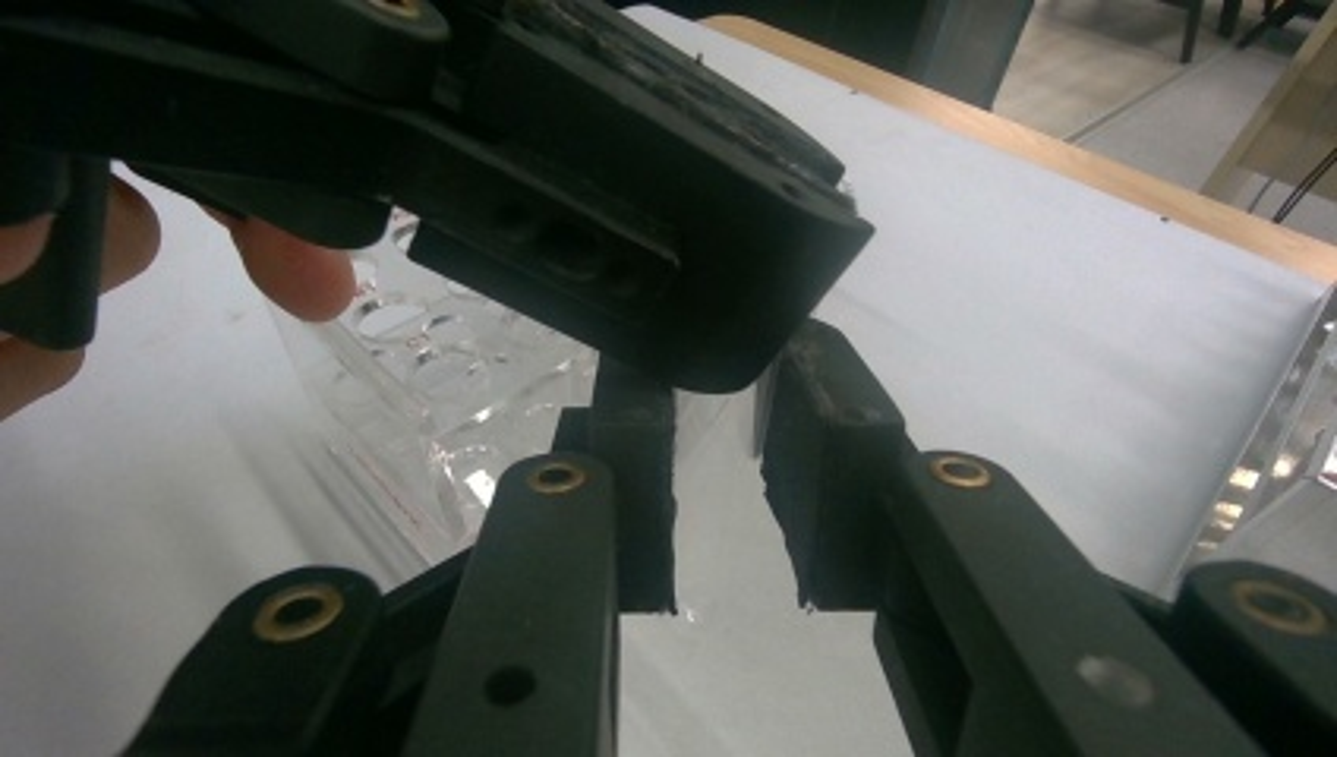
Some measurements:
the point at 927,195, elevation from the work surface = 0 mm.
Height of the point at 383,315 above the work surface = 68 mm.
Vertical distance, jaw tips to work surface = 95 mm.
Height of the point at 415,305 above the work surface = 68 mm.
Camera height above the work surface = 178 mm.
